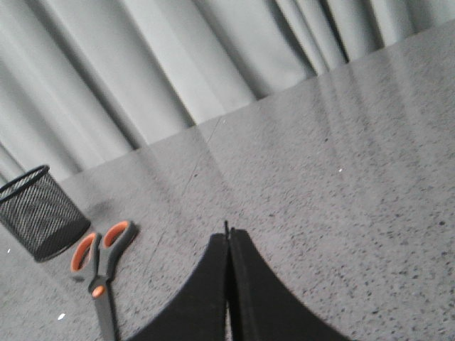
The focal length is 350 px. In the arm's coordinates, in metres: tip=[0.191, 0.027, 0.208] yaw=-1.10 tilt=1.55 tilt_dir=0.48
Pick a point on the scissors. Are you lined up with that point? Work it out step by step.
Scissors: at (94, 262)
Going straight down, the gripper lands: below the picture
Gap right in the picture ≈ -0.191 m
Gap up in the picture ≈ 0.197 m
Picture right, in the arm's axes = (cos(yaw), sin(yaw)) = (cos(-1.10), sin(-1.10)) = (0.454, -0.891)
Picture up, in the arm's axes = (-sin(yaw), cos(yaw)) = (0.891, 0.454)
Move = gap right × picture right + gap up × picture up = -0.191 × (0.454, -0.891) + 0.197 × (0.891, 0.454) = (0.089, 0.260) m
New position = tip + move = (0.191, 0.027) + (0.089, 0.260) = (0.280, 0.287) m
Length of the move = √(0.089² + 0.260²) = 0.275 m
Lined up (within 0.02 m)? 0.275 ≥ 0.02, so no
